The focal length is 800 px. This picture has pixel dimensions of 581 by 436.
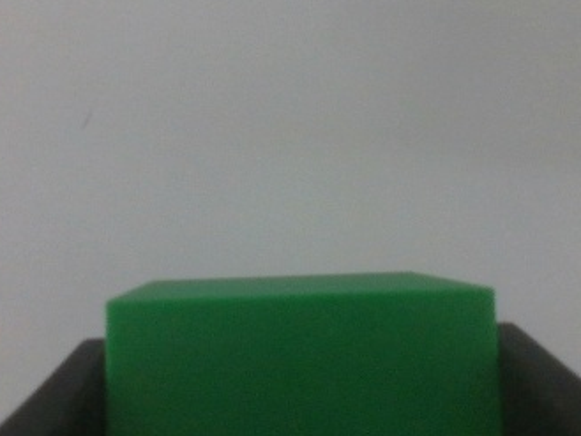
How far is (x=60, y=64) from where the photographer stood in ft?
0.70

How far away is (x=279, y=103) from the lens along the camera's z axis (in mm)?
219

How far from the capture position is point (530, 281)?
227 millimetres

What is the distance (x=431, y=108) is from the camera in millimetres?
222

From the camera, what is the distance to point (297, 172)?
0.724 feet

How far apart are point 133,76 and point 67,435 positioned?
14.0cm

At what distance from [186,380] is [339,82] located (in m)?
0.13

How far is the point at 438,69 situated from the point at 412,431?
13.7 centimetres

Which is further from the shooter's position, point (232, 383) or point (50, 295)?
point (50, 295)

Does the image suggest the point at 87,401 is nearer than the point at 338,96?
Yes

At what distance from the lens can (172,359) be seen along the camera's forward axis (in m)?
0.10

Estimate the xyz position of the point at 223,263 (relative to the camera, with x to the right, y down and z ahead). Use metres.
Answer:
(-0.019, 0.013, 0.221)

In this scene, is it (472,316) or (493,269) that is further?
(493,269)

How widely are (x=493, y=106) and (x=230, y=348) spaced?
0.14m

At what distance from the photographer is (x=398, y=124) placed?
22.2cm

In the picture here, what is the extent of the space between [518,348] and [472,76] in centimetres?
12.8

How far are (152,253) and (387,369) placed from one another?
125 millimetres

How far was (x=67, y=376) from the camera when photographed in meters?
0.10

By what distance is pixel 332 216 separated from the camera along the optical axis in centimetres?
22.2

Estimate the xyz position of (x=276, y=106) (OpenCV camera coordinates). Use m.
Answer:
(-0.004, -0.031, 0.219)

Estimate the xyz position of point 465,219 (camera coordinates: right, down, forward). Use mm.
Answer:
(49, 0, 225)
